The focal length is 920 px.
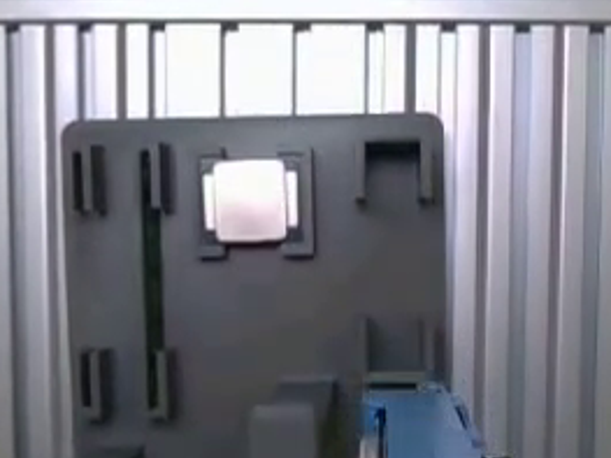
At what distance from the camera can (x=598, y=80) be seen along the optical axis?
504mm

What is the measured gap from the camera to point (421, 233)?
49.3cm

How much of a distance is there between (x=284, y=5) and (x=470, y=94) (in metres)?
0.111

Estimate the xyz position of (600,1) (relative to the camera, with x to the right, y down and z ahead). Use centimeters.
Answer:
(15.9, -12.2, 50.3)

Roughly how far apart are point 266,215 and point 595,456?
0.222 m

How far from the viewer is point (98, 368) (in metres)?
0.483

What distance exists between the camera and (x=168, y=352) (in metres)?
0.492

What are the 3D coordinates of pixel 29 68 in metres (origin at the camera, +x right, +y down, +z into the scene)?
(-0.149, -0.086, 0.519)

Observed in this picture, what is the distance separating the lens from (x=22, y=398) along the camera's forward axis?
1.664 feet

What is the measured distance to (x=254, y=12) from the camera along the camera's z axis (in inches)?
20.15

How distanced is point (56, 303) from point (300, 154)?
156 millimetres

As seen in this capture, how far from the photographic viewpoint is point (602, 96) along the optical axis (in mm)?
501

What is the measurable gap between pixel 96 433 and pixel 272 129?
190 millimetres

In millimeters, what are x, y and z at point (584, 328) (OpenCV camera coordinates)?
(152, 55, 493)

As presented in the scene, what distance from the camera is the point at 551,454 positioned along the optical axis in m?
0.490

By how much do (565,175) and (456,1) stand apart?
11.0 cm

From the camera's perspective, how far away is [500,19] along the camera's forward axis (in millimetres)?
506

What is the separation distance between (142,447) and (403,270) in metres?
0.170
